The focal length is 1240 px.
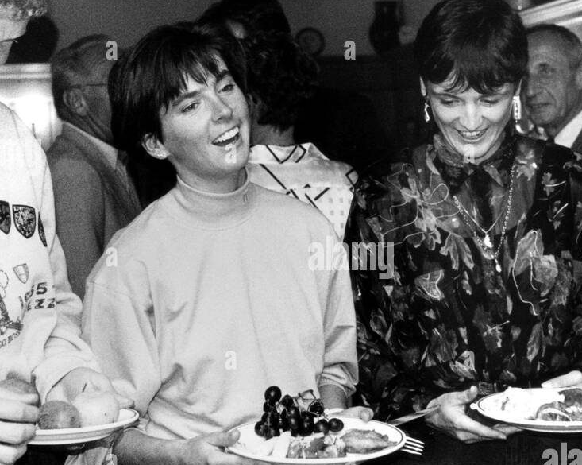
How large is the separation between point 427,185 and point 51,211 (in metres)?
0.75

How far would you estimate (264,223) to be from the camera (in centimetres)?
246

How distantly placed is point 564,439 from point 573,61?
792 mm

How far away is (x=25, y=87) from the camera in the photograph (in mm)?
2465

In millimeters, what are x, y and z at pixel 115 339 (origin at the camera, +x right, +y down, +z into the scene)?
(-336, 206, 2392)

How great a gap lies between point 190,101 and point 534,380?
87 cm

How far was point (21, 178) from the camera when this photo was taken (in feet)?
7.82

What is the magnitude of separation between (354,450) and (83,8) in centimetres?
100

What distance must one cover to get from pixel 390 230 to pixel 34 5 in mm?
809

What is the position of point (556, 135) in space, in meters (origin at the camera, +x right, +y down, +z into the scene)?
(0.56, -0.21, 2.63)

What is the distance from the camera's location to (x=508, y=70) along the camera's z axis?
8.01 ft

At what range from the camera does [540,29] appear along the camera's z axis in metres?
2.58

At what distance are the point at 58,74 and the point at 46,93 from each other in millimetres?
44

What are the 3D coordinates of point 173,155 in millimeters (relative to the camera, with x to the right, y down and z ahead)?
(-226, -148, 2421)

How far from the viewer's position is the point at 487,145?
98.3 inches

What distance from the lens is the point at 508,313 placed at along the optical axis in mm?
2459

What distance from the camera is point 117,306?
2.40m

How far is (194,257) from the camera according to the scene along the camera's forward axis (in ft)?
7.92
